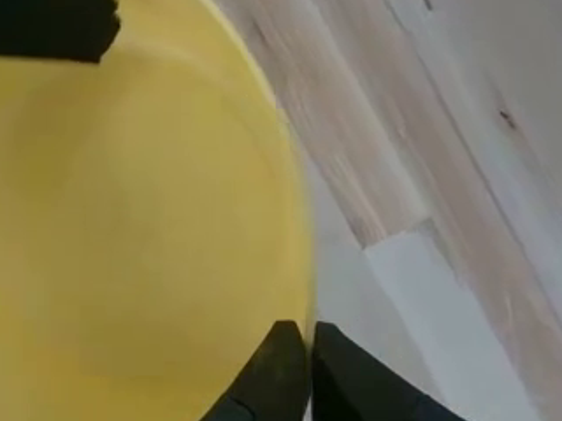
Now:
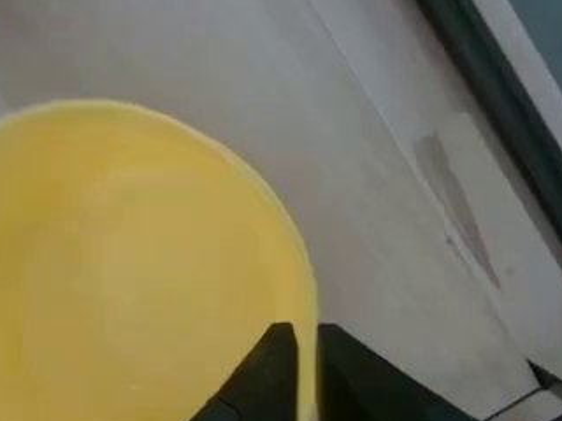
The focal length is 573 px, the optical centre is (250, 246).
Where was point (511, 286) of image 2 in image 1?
out of view
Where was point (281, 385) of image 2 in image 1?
on the gripper
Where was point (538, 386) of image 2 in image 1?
out of view
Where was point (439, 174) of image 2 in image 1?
out of view
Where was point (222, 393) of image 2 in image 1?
on the gripper
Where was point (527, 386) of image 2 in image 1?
out of view
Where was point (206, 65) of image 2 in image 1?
out of view
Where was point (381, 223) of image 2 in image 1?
out of view
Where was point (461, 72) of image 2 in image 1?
out of view
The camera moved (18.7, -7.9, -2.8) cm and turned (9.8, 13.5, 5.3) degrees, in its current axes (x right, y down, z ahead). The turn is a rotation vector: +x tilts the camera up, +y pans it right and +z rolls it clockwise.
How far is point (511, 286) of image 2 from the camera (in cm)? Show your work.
Match in image 1: out of view, so can't triangulate
Depth ≈ 35.4 cm
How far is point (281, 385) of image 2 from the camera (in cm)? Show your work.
Match in image 1: it moves with the camera, so can't triangulate
Depth ≈ 7.7 cm
